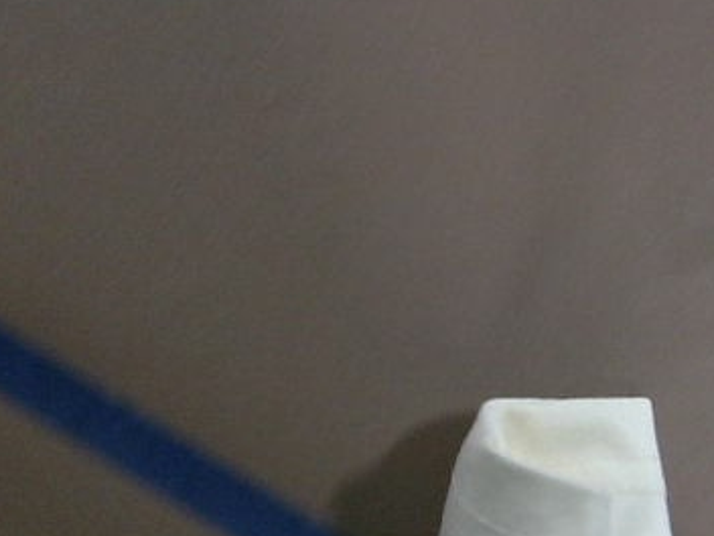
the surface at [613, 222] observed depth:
18.5 cm
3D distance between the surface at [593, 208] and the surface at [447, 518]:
6.7 cm
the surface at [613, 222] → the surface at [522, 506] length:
6.0 cm
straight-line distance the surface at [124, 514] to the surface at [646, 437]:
9.7 cm
